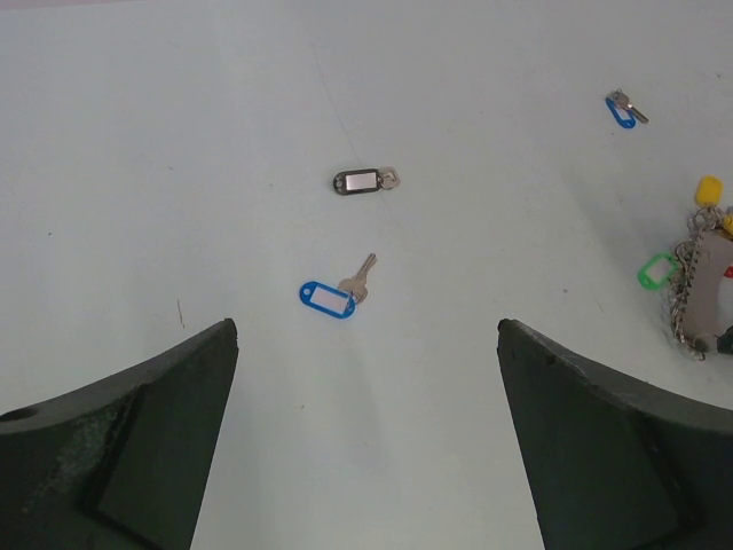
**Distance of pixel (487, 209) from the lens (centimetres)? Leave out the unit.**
44

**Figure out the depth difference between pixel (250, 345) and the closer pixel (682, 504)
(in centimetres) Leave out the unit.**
29

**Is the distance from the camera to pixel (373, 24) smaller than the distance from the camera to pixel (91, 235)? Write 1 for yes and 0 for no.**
0

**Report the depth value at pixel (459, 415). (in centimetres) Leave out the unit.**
35

